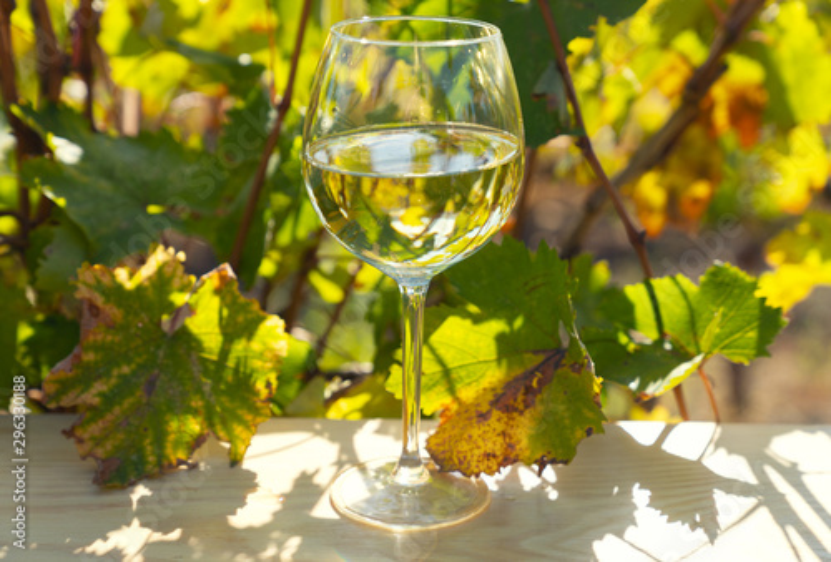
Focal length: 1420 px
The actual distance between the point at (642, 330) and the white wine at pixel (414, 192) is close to 18.1 cm.
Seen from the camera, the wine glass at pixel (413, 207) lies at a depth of 55.9 cm.
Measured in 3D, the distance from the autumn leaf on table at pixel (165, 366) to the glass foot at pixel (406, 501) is 12.8 cm.
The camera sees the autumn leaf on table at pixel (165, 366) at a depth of 64.7 cm.
